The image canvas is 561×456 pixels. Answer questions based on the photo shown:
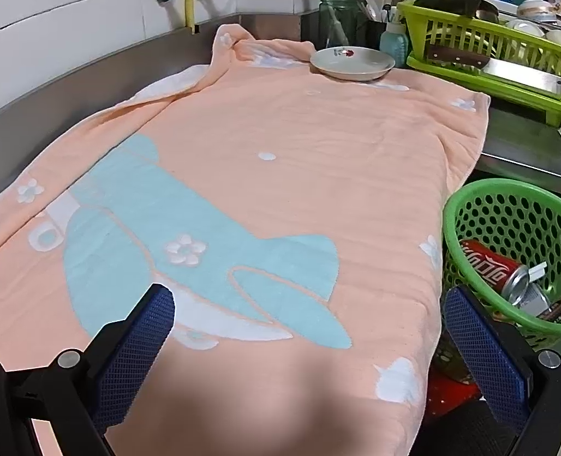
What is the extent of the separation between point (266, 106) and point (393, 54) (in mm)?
359

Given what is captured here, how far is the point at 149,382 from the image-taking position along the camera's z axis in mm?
209

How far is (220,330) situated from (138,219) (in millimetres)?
163

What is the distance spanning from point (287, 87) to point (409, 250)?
1.387 ft

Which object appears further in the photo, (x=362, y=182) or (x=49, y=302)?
(x=362, y=182)

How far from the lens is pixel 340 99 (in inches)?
21.36

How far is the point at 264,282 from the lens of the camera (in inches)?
10.87

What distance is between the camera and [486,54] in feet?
1.634

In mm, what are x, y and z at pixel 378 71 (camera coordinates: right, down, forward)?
(196, -315, 608)

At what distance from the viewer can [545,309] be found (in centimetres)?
38.1

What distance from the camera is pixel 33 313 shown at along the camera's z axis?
240 millimetres

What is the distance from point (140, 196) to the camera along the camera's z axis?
364 mm

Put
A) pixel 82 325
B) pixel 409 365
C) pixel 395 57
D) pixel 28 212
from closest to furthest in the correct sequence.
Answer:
1. pixel 409 365
2. pixel 82 325
3. pixel 28 212
4. pixel 395 57

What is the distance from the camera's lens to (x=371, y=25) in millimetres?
716

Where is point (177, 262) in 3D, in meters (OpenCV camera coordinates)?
(-0.093, 0.032, 0.293)

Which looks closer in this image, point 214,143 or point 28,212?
point 28,212

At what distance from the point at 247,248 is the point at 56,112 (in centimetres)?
37.2
